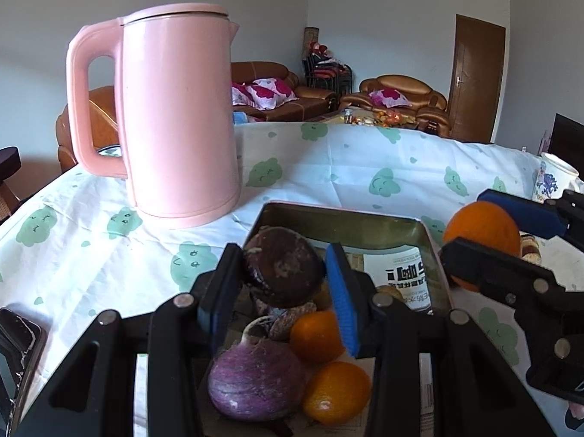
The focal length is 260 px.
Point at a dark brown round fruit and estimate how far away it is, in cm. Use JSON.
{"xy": [285, 270], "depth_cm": 10.8}
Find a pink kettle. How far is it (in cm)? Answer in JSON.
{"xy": [177, 164], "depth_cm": 24.5}
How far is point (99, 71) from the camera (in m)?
1.685
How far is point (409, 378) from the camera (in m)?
0.044
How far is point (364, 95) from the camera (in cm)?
339.8
